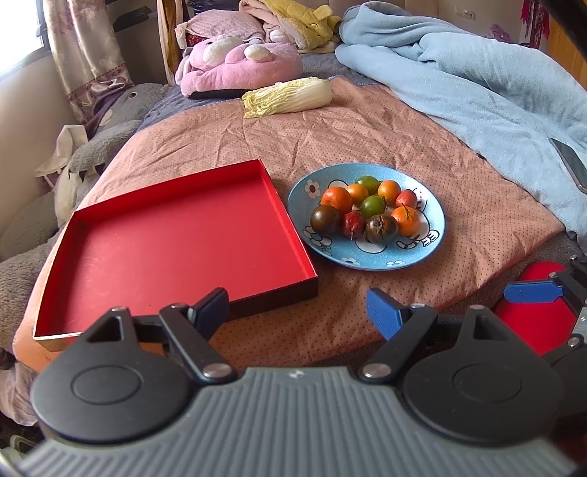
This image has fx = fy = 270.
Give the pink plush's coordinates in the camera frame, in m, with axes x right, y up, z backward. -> (-0.221, 0.473, -0.664)
